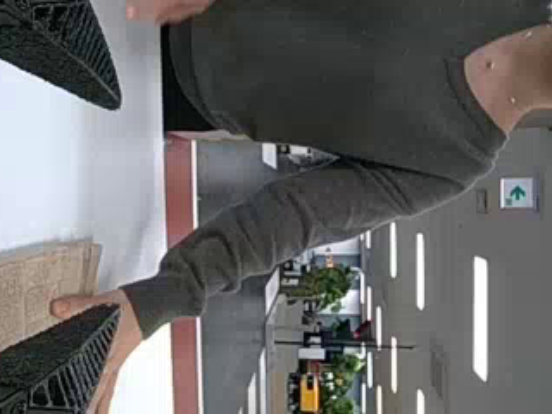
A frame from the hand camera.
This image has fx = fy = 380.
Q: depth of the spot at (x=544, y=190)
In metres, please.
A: The spot at (x=544, y=190) sits 2.791 metres from the camera.
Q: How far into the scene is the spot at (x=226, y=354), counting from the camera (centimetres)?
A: In this image, the depth of the spot at (x=226, y=354) is roughly 401.6 centimetres.
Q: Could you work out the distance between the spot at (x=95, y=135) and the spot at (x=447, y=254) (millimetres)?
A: Between the spot at (x=95, y=135) and the spot at (x=447, y=254), the distance is 5256 millimetres.
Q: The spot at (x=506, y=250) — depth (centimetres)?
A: The estimated depth of the spot at (x=506, y=250) from the camera is 338.6 centimetres.
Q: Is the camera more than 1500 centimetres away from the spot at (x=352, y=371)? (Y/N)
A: N
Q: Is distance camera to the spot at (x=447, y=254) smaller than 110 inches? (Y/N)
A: N
